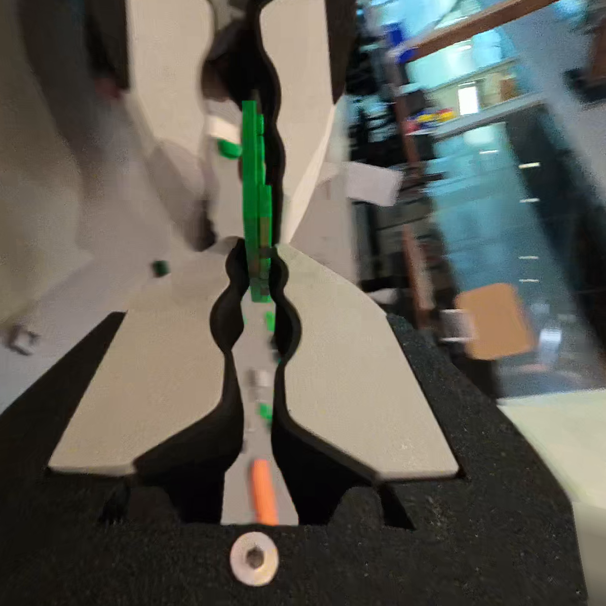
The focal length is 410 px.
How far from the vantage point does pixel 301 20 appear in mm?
138

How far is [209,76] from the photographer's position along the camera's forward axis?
17.0 cm

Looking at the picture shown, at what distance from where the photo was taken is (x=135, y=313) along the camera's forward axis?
0.296ft

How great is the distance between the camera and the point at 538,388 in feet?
12.76

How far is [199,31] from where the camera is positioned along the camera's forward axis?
0.405 feet

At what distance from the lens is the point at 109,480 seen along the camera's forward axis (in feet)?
0.20

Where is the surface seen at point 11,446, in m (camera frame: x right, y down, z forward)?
(-0.047, 0.023, 0.062)

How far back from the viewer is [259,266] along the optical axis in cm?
11.6

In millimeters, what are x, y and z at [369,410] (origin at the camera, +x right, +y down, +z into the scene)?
(11, 19, 75)

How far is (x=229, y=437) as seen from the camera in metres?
0.07

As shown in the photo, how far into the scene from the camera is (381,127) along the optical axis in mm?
3910

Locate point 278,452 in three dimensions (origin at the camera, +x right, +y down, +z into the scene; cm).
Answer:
(-0.5, 2.7, 7.8)
